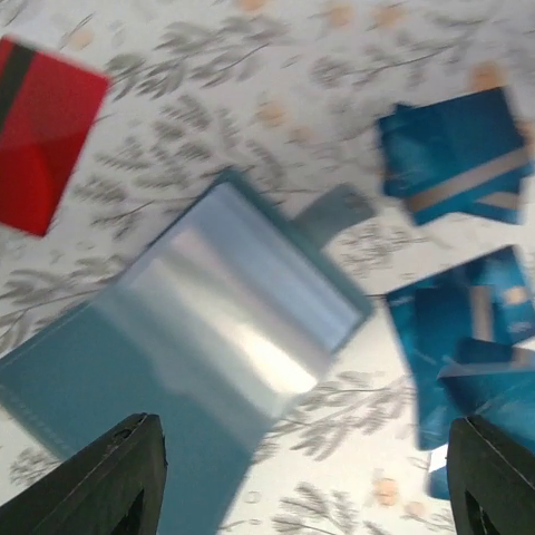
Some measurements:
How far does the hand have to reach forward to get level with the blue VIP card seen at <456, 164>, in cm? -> Roughly 19.4 cm.
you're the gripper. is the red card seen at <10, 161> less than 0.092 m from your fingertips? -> Nope.
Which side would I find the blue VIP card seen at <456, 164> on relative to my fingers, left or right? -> Right.
